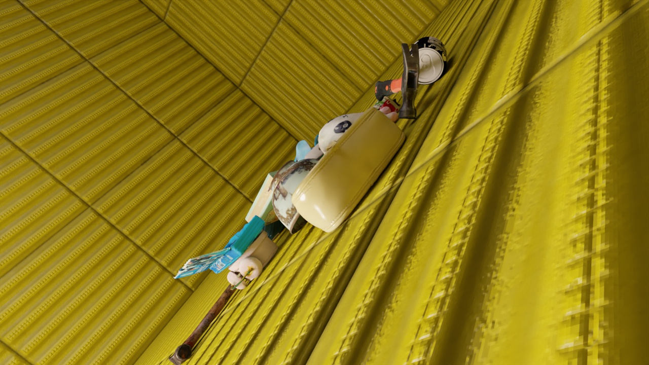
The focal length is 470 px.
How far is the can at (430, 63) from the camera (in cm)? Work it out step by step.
Opposite edges: (428, 36), (432, 83)
Real span ≈ 9.7 cm
Span in the image = √((432 - 428)² + (83 - 36)²) = 47 px
Distance = focal length × real span / span in the image = 470 × 9.7 / 47 = 97.0 cm
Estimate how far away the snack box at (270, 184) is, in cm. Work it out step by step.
Opposite edges: (300, 159), (267, 224)
Real span ≈ 16.8 cm
Span in the image = √((300 - 267)² + (224 - 159)²) = 73 px
Distance = focal length × real span / span in the image = 470 × 16.8 / 73 = 108.2 cm
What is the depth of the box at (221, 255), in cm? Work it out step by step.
Opposite edges: (176, 279), (264, 221)
Real span ≈ 23.1 cm
Span in the image = √((264 - 176)² + (279 - 221)²) = 105 px
Distance = focal length × real span / span in the image = 470 × 23.1 / 105 = 103.4 cm
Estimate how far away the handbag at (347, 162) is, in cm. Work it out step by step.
Opposite edges: (390, 118), (307, 221)
Real span ≈ 21.7 cm
Span in the image = √((390 - 307)² + (221 - 118)²) = 132 px
Distance = focal length × real span / span in the image = 470 × 21.7 / 132 = 77.3 cm
